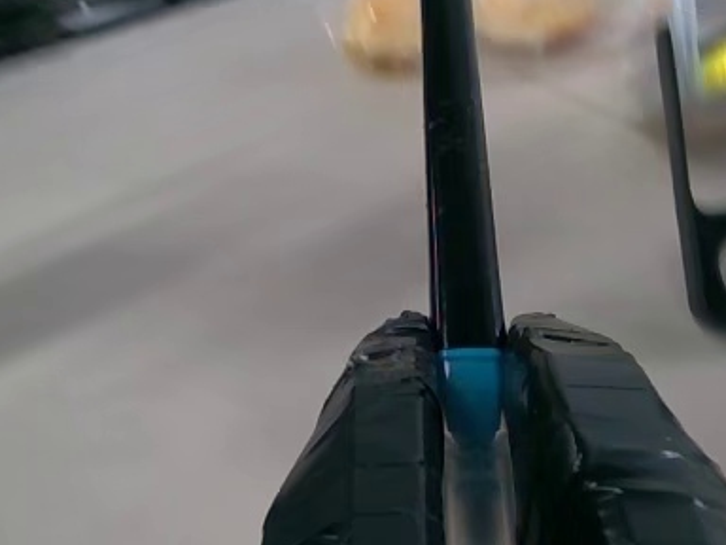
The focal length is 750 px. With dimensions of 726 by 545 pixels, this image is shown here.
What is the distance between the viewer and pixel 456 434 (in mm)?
89

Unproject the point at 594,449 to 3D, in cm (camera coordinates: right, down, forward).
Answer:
(1.9, 1.5, 6.2)

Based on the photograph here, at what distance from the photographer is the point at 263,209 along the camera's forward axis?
310mm

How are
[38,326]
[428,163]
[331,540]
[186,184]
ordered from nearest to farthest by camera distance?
[331,540] < [428,163] < [38,326] < [186,184]

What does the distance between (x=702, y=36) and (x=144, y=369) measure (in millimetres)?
191

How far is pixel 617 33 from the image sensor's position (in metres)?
0.38

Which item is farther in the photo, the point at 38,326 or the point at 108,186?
the point at 108,186

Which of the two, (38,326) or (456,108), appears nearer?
(456,108)

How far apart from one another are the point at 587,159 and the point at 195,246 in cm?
15.8

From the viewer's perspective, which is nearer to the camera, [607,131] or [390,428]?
[390,428]

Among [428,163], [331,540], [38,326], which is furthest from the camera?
[38,326]

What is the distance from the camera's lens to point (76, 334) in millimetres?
265

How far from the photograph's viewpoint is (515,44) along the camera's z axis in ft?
1.26

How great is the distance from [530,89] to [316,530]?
32.9cm

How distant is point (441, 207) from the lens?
104mm

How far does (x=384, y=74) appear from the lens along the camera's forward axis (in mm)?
406

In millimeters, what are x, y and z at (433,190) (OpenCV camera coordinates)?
(10, -12, 106)

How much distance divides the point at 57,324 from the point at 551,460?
9.52 inches

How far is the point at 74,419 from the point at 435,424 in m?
0.19

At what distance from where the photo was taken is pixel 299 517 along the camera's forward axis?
0.06m

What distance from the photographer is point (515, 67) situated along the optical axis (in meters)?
0.38

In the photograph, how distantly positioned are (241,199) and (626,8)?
8.58 inches

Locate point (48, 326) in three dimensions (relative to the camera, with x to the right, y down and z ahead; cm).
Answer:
(-11.3, 1.9, 27.2)
